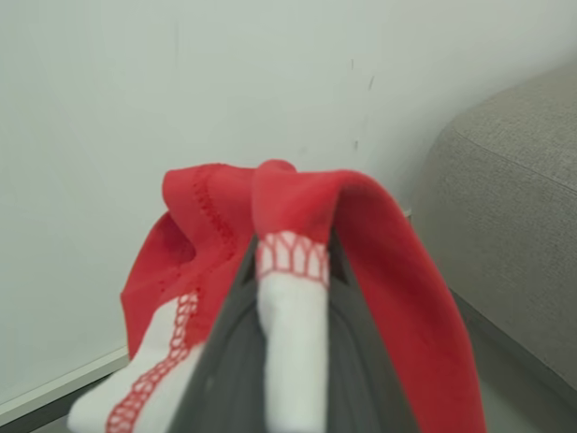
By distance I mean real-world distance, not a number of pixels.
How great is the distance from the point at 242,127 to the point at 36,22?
0.831 feet

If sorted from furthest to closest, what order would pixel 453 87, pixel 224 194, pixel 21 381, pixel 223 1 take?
1. pixel 453 87
2. pixel 21 381
3. pixel 223 1
4. pixel 224 194

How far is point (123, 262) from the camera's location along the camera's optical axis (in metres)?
0.586

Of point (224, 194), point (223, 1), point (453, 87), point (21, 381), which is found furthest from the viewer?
point (453, 87)

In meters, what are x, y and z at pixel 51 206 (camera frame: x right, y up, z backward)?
(-0.266, 0.012, -0.506)

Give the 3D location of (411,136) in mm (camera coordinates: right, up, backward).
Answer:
(203, 134, -746)

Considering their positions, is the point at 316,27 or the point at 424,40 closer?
the point at 316,27

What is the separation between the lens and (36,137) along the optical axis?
0.465 metres

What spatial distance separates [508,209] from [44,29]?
52.2 centimetres

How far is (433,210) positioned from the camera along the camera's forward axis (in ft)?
2.010

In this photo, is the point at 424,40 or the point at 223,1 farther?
the point at 424,40

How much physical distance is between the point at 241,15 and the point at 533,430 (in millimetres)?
631

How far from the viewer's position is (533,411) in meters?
0.600

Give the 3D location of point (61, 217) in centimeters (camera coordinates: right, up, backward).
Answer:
(-26.1, -0.1, -51.8)

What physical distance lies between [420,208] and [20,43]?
514 millimetres

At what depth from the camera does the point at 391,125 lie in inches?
28.03

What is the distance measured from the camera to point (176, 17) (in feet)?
1.569

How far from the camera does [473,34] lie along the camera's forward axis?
0.706 metres

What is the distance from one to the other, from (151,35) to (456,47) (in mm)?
475

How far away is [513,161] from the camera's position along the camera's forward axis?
1.686 feet

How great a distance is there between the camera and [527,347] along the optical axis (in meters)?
0.546

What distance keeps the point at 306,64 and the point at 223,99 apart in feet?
0.400

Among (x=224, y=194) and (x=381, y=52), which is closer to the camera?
(x=224, y=194)
